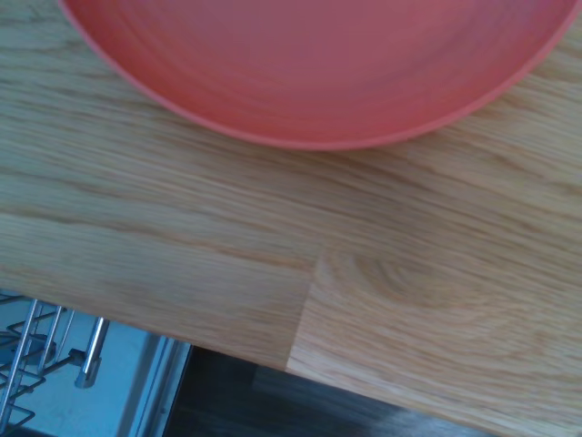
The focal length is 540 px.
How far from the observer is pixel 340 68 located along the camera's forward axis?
252 mm

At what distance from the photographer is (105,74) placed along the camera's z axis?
280 millimetres

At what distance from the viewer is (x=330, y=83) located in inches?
9.80

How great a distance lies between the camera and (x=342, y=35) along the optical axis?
0.847 ft

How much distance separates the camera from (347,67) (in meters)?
0.25

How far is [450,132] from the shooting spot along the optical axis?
0.917 ft

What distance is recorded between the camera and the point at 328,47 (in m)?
0.26
